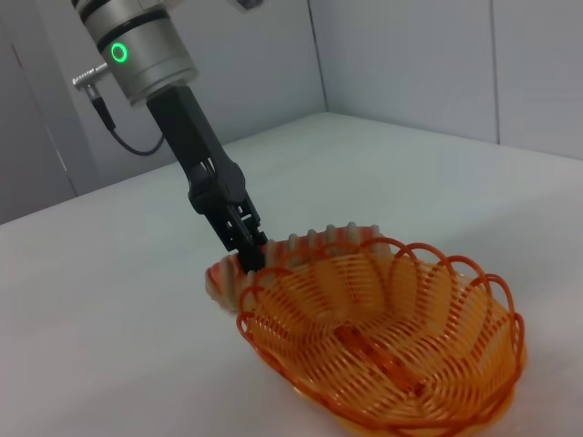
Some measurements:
Looking at this photo, what's the depth of pixel 95,328?
1. 696 millimeters 2. 306 millimeters 3. 202 millimeters 4. 461 millimeters
Answer: 4
Looking at this photo, what's the depth of pixel 294,147?
1. 1363 millimeters 2. 293 millimeters 3. 490 millimeters 4. 817 millimeters
Answer: 4
Looking at this photo, what's the depth of pixel 533,37?
1. 251 millimeters 2. 1165 millimeters 3. 541 millimeters
Answer: 3
Looking at this photo, what's the depth of pixel 8,381?
1. 677 millimeters 2. 1787 millimeters 3. 417 millimeters 4. 1100 millimeters
Answer: 3
